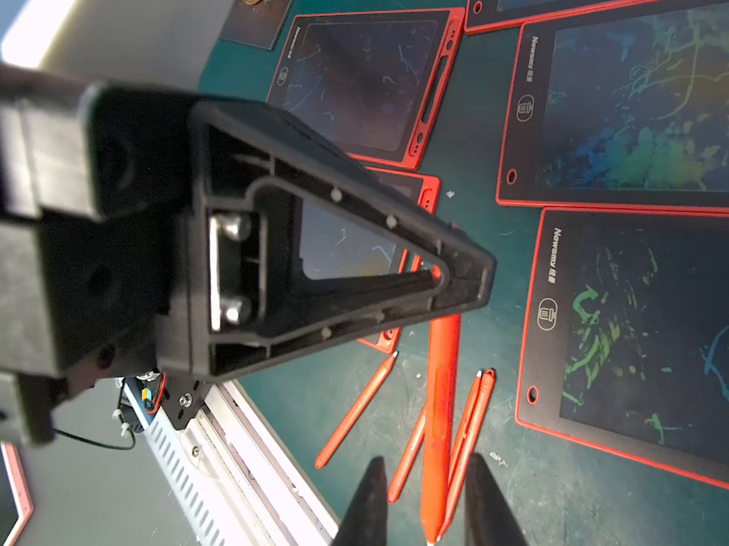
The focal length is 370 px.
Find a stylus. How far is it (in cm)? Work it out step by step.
Location: (390, 363)
Edge pixels: (316, 467), (397, 351)
Size in the image = √((397 − 316)² + (467 − 351)²) = 141 px
Real size ≈ 11.9 cm
Depth = focal length × real size / size in the image = 370 × 11.9 / 141 = 31.2 cm
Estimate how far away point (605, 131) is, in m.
0.26
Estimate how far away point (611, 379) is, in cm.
23.4
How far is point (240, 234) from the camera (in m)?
0.09
